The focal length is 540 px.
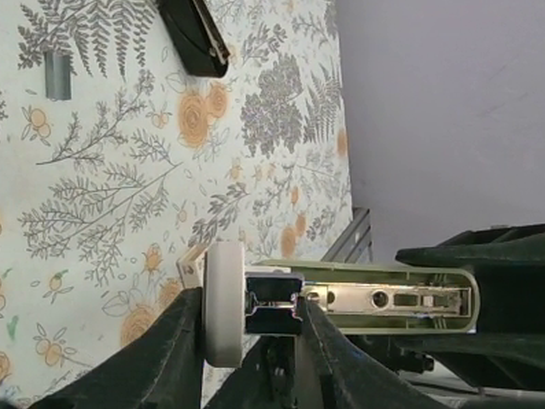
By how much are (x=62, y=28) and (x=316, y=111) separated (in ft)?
1.315

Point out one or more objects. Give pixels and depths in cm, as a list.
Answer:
- metal channel (276, 297): 14.5 cm

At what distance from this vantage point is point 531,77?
703 mm

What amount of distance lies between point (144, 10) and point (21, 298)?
0.691 feet

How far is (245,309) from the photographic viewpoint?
0.140 metres

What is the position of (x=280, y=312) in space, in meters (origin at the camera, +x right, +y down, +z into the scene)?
(0.002, 0.029, 0.145)

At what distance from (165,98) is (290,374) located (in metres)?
0.343

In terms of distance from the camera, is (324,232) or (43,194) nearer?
(43,194)

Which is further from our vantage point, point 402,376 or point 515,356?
point 402,376

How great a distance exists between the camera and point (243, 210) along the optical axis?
509 mm

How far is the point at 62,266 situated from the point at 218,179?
184mm

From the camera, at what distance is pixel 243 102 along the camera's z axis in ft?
1.654

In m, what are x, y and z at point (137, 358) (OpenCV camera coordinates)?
(-0.024, 0.027, 0.093)

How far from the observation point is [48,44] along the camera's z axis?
0.302m

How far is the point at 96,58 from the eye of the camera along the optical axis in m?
0.336

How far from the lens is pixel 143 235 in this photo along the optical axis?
378 mm

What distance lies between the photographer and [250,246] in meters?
0.526

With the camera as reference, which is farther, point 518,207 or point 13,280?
point 518,207
